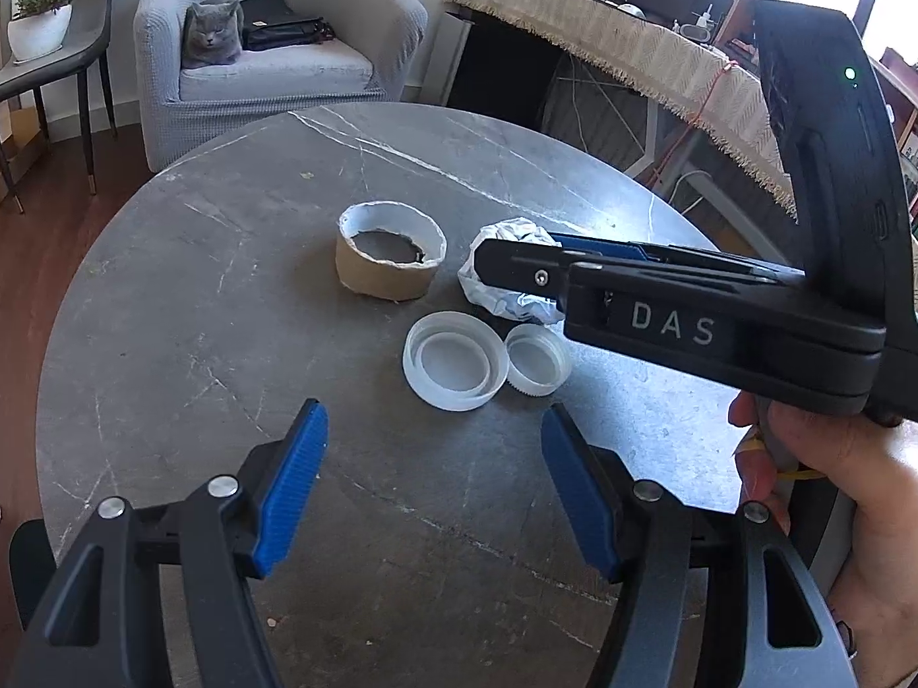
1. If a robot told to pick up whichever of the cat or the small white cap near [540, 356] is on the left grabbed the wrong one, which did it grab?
the small white cap
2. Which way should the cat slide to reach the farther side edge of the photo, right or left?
right
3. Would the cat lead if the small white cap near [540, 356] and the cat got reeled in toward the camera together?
no
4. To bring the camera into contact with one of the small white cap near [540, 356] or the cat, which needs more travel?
the cat
